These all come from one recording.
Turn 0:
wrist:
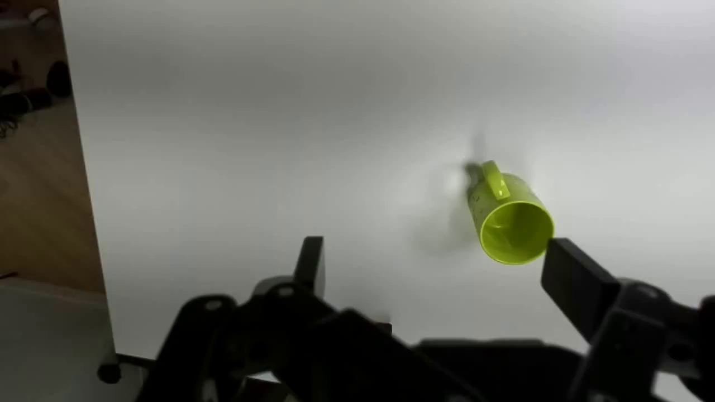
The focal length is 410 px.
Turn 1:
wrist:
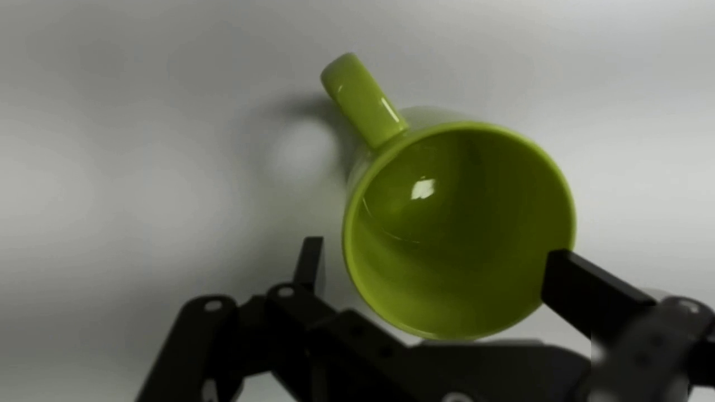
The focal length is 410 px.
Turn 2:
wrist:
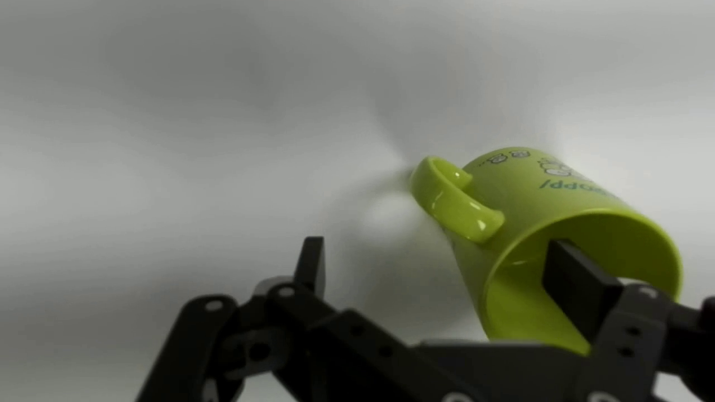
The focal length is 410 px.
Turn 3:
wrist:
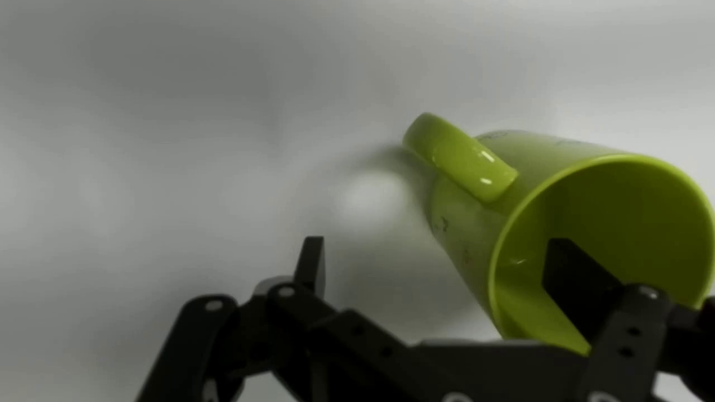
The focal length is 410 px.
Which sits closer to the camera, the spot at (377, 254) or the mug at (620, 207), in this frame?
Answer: the mug at (620, 207)
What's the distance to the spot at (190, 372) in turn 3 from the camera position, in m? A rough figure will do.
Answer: approx. 0.08 m
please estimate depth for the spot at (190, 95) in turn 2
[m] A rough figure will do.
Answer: approx. 0.23 m
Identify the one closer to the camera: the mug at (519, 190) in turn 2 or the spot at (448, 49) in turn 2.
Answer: the mug at (519, 190) in turn 2
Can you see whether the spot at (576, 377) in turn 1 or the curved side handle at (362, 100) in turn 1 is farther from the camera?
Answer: the curved side handle at (362, 100) in turn 1
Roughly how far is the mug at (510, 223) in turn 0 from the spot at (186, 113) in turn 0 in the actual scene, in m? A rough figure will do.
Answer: approx. 0.47 m
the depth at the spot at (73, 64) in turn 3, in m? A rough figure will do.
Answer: approx. 0.20 m
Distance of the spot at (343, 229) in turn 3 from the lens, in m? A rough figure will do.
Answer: approx. 0.24 m
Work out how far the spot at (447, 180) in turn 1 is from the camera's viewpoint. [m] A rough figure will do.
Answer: approx. 0.23 m
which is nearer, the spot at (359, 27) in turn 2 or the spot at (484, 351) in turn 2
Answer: the spot at (484, 351) in turn 2
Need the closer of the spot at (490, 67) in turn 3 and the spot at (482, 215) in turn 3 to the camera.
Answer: the spot at (482, 215) in turn 3
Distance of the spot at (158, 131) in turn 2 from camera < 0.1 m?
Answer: no
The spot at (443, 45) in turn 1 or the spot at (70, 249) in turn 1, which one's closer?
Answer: the spot at (443, 45) in turn 1
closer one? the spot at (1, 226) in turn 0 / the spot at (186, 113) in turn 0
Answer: the spot at (186, 113) in turn 0
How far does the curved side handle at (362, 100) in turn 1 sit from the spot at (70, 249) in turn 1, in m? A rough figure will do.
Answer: approx. 0.21 m
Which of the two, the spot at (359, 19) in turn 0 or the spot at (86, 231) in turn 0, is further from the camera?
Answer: the spot at (86, 231) in turn 0
